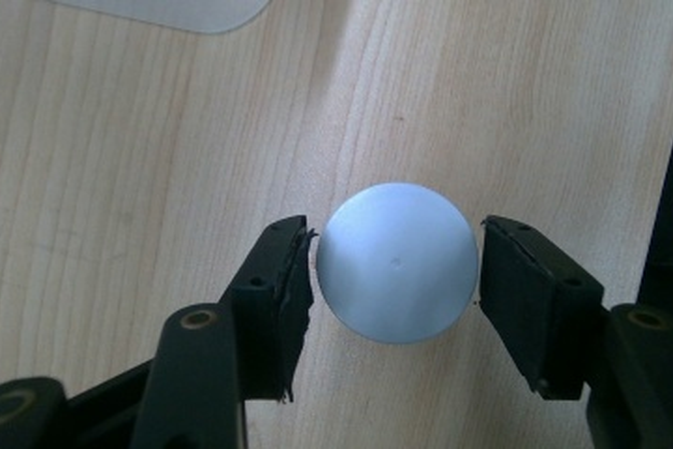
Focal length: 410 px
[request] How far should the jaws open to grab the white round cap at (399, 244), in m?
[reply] 0.033 metres
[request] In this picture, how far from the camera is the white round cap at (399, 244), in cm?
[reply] 8.4 centimetres
